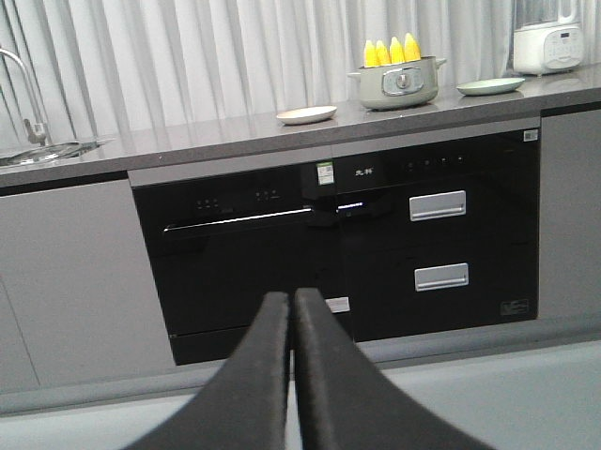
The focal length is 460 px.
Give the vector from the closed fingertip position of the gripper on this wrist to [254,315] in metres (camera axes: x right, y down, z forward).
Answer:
(-0.102, 0.316, 1.354)

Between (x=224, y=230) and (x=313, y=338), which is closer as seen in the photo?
(x=313, y=338)

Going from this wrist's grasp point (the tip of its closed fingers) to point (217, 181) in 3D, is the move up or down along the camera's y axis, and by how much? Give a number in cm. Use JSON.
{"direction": "up", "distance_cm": 10.3}

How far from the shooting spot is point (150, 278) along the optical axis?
1424 millimetres

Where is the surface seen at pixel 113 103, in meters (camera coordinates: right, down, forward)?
(-0.718, -0.428, 1.928)

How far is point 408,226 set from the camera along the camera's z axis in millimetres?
1394

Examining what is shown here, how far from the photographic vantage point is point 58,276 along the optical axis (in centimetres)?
141.4

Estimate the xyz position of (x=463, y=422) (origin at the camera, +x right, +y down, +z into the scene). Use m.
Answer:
(0.480, 0.588, 1.272)

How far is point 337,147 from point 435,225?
385 mm

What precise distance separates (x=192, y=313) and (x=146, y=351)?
0.206 metres

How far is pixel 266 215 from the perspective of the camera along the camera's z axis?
1.360 m

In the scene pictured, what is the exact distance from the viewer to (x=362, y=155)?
1324 mm

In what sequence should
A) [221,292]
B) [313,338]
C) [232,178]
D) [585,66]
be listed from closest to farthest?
[313,338]
[232,178]
[221,292]
[585,66]

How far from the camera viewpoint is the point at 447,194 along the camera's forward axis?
136.4 centimetres

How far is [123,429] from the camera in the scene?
1432 millimetres

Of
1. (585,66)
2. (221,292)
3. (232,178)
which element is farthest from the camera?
(585,66)

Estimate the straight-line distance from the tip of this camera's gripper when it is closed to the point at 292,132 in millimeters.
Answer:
1213

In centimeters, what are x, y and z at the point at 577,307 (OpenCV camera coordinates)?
(92.6, 31.9, 148.4)

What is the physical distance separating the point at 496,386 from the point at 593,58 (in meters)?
1.336

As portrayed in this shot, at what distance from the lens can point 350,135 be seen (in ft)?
4.253

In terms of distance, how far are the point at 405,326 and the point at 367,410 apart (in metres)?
1.528

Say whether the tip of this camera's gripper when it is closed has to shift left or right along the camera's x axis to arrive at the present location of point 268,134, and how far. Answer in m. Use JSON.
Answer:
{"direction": "left", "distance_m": 0.055}

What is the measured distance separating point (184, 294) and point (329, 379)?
1.426m

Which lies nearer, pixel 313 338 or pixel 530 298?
pixel 313 338

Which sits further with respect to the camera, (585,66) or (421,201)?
(585,66)

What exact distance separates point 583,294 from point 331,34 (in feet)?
4.175

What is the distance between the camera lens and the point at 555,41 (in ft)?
5.302
